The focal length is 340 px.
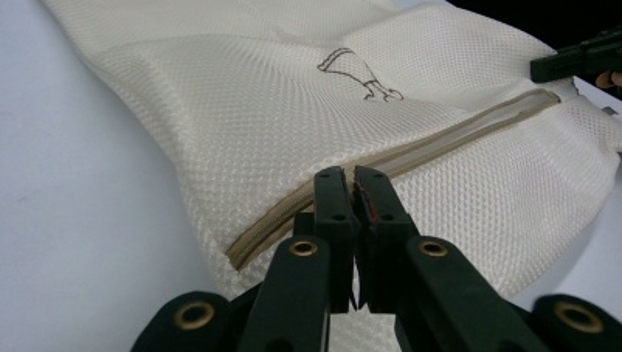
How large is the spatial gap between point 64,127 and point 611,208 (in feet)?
1.434

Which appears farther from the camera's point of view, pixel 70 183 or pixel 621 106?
pixel 621 106

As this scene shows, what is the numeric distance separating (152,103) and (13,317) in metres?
0.116

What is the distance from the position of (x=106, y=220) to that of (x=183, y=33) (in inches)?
7.72

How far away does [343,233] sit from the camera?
7.9 cm

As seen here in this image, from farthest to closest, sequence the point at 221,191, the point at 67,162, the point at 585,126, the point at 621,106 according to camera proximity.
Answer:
the point at 621,106
the point at 585,126
the point at 67,162
the point at 221,191

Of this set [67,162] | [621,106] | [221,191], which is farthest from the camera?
[621,106]

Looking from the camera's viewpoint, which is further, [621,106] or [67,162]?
[621,106]

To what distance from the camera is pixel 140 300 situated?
16.2 cm

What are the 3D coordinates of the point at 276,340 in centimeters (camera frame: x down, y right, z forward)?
(2.5, -0.5, 5.0)

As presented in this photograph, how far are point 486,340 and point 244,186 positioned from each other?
10.8 cm

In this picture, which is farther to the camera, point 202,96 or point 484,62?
point 484,62

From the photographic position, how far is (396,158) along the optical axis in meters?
0.175

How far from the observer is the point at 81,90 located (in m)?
0.236

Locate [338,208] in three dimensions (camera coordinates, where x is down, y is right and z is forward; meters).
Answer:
(0.008, 0.007, 0.085)

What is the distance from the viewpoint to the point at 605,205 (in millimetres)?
295

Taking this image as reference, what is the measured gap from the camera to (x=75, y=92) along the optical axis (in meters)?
0.234

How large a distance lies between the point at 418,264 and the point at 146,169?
7.44 inches

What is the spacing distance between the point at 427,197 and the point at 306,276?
126mm

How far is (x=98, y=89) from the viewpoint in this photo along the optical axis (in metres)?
0.242

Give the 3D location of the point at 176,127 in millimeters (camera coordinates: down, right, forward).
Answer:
(-24, -68, 171)

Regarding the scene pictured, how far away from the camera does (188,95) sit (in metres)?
0.188

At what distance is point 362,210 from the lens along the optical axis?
0.091 meters
